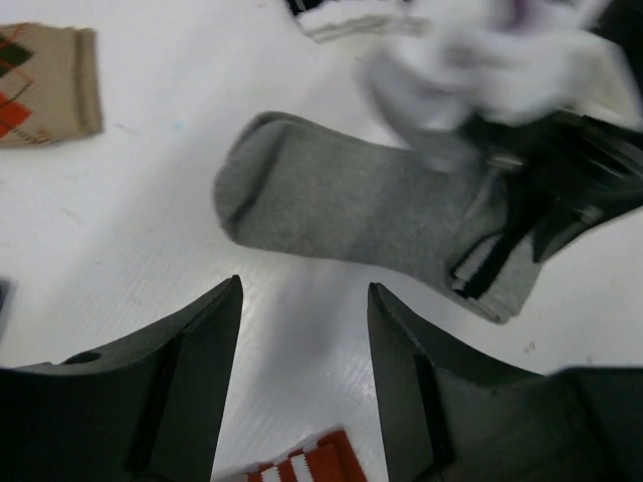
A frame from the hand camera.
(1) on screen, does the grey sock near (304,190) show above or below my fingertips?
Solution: above
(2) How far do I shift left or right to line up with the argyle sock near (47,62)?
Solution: 169 millimeters to the left
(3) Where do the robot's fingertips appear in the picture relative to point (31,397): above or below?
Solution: above
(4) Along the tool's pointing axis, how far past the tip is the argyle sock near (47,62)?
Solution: approx. 161 millimeters
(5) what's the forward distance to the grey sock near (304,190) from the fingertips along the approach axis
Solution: approx. 101 millimeters
